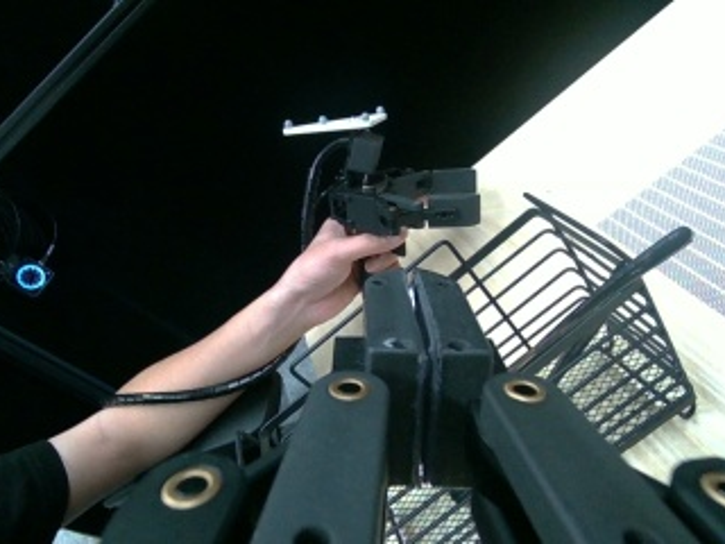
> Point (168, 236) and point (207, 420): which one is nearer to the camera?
Point (207, 420)
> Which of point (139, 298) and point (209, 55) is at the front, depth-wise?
Point (209, 55)
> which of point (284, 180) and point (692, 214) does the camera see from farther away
Point (284, 180)
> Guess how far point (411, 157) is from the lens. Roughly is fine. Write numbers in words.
One thousand one hundred eighty-seven millimetres
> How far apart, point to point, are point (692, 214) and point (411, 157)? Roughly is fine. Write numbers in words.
Eight hundred seventy-seven millimetres
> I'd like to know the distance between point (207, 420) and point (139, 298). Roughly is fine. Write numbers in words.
Eight hundred forty-seven millimetres
